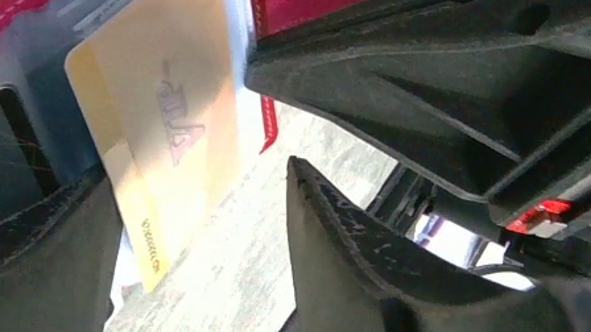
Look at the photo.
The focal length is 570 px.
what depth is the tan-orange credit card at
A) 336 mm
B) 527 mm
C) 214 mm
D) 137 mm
D)
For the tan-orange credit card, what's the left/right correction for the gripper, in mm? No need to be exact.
13 mm to the left
